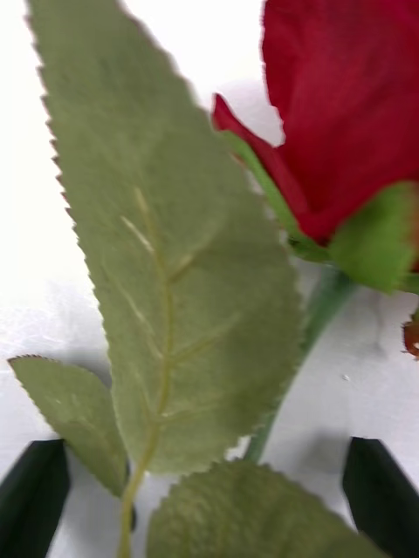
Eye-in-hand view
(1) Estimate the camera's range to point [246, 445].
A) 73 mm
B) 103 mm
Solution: B
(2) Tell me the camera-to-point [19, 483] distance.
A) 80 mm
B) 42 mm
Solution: A
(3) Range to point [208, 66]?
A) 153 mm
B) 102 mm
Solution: B
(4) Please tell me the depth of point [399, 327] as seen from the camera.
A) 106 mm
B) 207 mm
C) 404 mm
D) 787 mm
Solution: A
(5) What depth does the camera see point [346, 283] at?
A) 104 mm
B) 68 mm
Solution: A
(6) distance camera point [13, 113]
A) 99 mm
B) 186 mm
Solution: A
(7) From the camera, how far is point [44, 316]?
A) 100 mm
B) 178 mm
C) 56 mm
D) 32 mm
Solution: A
